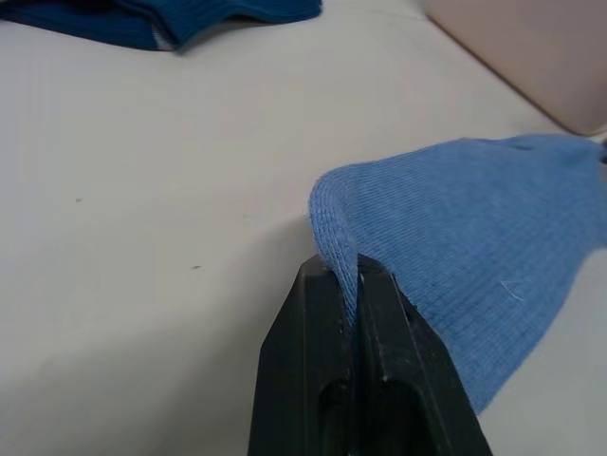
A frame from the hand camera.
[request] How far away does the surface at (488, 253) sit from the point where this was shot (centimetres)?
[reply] 12.6 centimetres
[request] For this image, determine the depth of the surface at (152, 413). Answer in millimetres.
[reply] 95 millimetres
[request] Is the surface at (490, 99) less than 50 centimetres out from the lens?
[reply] yes
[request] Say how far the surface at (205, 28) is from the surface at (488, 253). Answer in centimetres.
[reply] 18.7 centimetres
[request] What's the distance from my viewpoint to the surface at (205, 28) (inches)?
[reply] 8.3 inches
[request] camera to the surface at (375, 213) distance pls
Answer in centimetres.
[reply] 11.9 centimetres
